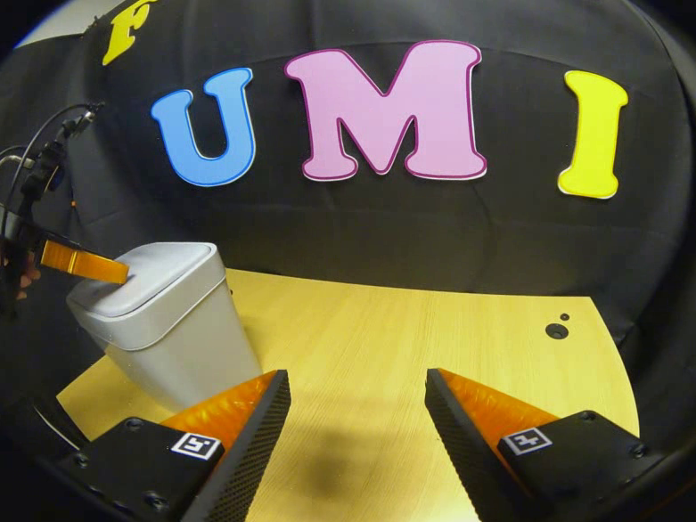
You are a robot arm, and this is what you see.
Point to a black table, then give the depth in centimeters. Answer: No black table in view, so I can't say.
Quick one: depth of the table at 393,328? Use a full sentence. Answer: From the viewpoint of this photo, the table at 393,328 is 63.2 centimetres away.
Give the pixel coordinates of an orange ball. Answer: I don't see any orange ball in this image.
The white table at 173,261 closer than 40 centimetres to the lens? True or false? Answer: I don't see the white table anywhere in the frame.
